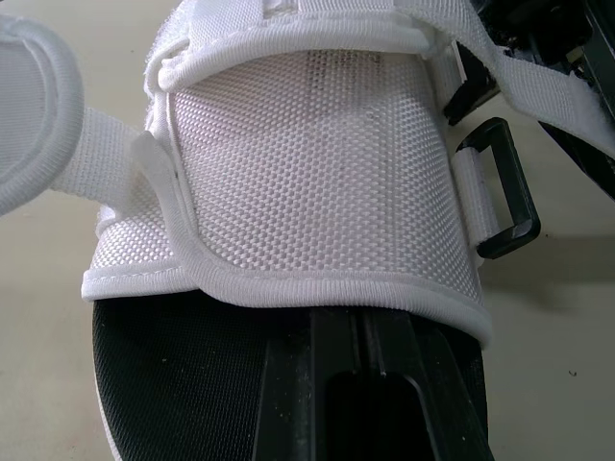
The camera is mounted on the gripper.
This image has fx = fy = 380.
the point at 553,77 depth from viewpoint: 0.094 meters.
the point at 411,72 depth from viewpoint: 0.090 meters.
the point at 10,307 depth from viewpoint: 0.121 meters.
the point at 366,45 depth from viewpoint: 0.078 meters.
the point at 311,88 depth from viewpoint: 0.082 meters.
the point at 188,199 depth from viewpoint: 0.082 meters.
